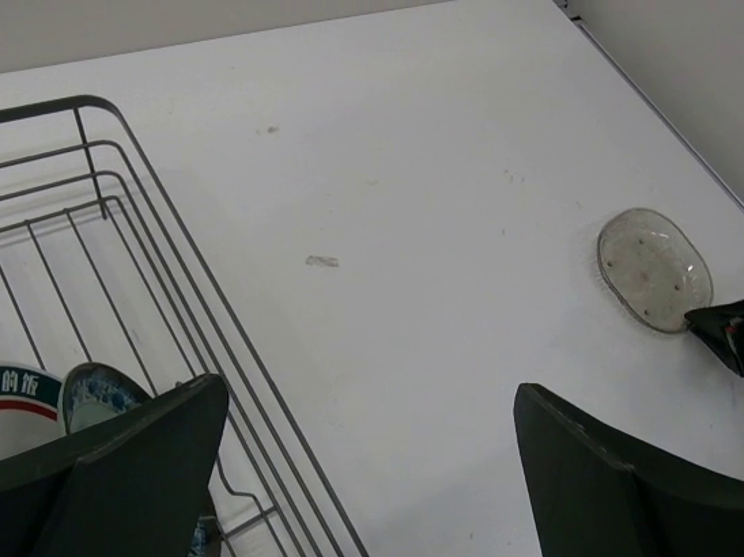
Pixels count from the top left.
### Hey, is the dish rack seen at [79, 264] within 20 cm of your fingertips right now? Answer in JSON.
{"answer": false}

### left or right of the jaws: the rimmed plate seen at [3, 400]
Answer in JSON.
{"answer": "left"}

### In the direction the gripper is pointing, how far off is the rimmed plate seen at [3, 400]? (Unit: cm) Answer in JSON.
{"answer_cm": 7.5}

